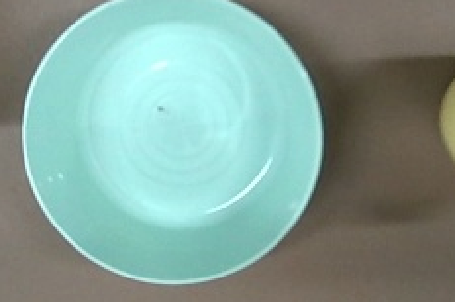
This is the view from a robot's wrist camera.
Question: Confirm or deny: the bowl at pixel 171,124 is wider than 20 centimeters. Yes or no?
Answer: No.

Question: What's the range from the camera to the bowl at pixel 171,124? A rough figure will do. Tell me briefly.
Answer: I'd estimate 34 centimeters.

